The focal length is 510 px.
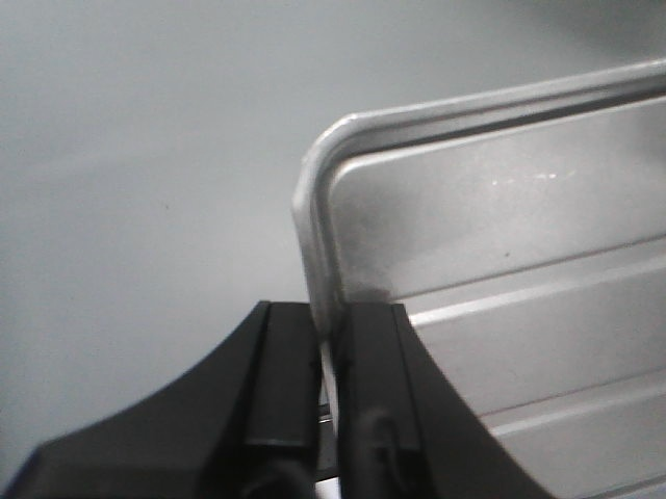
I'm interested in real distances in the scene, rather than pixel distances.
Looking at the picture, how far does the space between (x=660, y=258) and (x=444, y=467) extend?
0.364ft

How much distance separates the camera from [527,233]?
0.14 metres

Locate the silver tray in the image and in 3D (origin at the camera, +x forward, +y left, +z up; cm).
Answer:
(500, 229), at (13.3, -4.6, -0.1)

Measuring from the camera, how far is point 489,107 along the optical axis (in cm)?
12.4

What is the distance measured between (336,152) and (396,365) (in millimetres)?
51

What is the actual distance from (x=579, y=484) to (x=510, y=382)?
0.04 metres

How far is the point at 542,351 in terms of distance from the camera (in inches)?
5.62

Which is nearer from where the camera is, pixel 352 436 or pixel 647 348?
pixel 352 436

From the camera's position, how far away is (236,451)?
0.07 metres

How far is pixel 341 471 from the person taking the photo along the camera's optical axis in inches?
3.13

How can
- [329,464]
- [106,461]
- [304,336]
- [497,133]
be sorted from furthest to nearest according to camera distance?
1. [329,464]
2. [497,133]
3. [304,336]
4. [106,461]

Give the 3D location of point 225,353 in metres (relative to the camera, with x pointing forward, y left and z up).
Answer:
(0.090, 0.017, -0.022)

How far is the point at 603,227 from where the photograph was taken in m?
0.14

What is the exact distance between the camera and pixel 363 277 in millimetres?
126

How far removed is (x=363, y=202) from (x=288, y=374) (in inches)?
1.89

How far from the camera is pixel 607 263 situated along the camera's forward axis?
0.461 feet

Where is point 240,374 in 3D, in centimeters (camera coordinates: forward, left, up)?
(8.3, 1.3, -2.4)

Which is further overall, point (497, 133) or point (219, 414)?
point (497, 133)
